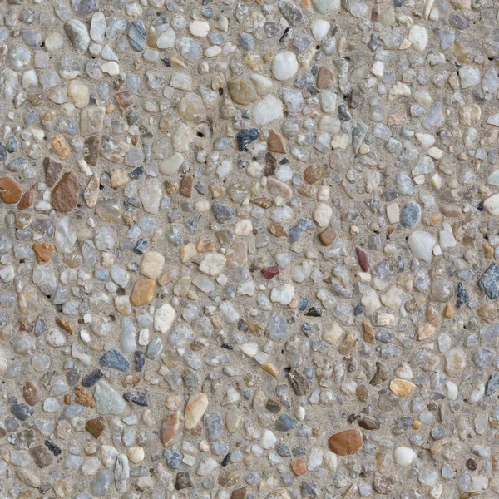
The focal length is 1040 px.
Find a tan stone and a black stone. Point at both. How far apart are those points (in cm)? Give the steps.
Tan stone: pixel (66, 193), depth ≈ 41.5 cm
Black stone: pixel (116, 361), depth ≈ 41.9 cm
Difference in the image plane ≈ 7.0 cm
Depth difference = 41.9 − 41.5 = 0.4 cm
Total distance = √(difference in the image plane² + depth difference²) = √(7.0² + 0.4²) = 7.0 cm
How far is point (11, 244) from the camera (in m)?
0.41
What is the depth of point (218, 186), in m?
0.42
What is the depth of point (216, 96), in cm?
42.3
